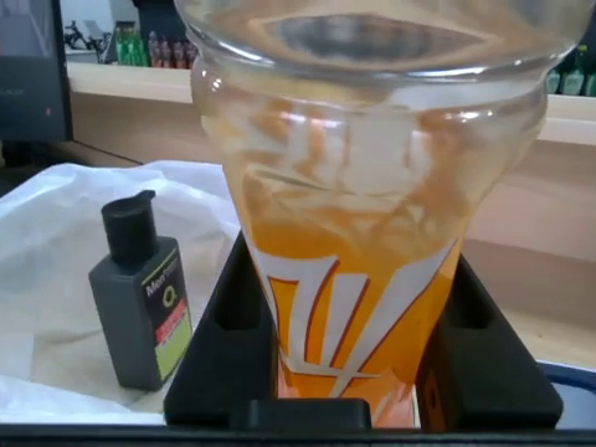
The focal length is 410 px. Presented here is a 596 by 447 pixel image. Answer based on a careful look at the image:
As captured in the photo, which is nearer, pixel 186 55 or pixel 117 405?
pixel 117 405

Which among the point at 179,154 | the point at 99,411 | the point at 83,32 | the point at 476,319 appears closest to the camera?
the point at 476,319

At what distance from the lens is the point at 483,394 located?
6.5 cm

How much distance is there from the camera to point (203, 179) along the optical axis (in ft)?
1.20

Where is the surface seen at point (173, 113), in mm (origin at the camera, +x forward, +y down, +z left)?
(584, -157, 177)

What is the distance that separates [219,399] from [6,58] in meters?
0.59

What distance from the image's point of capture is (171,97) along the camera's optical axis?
0.47m

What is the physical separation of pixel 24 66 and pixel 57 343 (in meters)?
0.36

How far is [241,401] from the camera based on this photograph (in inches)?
2.56

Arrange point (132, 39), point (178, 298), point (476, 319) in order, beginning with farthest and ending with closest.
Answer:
point (132, 39) → point (178, 298) → point (476, 319)

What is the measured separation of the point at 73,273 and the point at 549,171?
0.47 m

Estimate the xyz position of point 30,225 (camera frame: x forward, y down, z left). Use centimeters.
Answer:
(29.5, 0.1, 19.1)

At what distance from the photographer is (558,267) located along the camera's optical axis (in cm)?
43.8

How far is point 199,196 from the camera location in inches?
14.14

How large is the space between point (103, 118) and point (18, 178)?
16.8 centimetres

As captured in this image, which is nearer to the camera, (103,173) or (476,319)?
(476,319)

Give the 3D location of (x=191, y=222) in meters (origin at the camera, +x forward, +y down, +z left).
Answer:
(0.366, -0.001, 0.094)

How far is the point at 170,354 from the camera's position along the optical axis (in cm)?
30.1

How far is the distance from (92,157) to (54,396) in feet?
1.69

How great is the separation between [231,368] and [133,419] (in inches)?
8.38

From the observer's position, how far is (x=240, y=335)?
79mm

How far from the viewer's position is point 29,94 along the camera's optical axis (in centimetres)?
51.0

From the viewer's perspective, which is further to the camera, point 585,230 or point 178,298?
point 585,230
